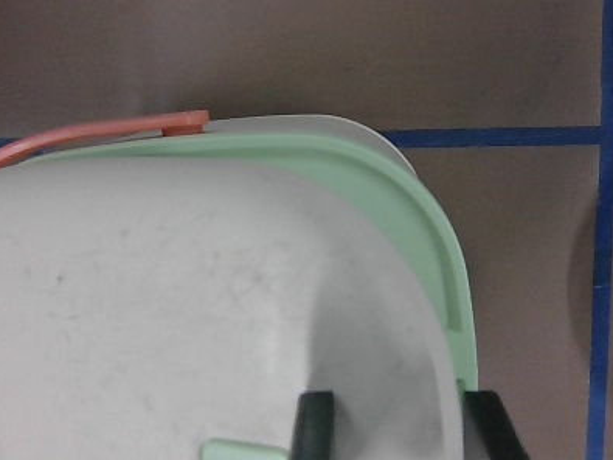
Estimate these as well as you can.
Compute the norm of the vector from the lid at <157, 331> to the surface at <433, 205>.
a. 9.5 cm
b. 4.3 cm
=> a
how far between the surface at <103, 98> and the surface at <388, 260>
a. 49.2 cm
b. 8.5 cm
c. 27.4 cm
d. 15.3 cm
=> c
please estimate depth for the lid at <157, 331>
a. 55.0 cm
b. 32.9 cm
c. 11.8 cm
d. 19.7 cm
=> d
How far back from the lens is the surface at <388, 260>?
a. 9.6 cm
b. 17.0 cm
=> b
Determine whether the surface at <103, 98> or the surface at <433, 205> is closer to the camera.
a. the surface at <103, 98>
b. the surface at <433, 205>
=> b
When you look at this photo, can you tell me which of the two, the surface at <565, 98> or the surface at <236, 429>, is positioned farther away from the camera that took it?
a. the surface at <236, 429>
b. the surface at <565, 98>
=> b
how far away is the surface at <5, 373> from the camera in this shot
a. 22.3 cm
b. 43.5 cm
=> a
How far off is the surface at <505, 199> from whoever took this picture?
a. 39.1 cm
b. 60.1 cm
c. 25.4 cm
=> a
